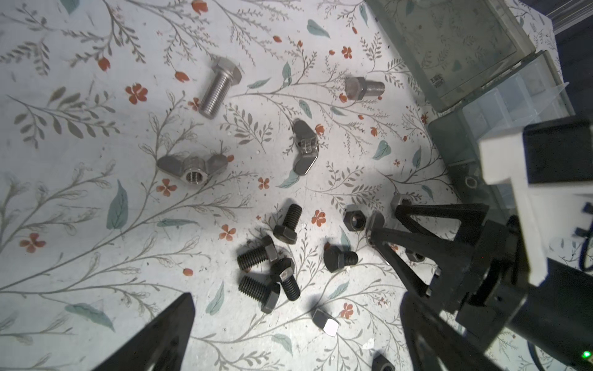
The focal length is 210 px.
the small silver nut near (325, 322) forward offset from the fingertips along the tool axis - 5 centimetres
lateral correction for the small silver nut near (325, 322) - Right
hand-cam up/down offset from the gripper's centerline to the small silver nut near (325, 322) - 10 centimetres down
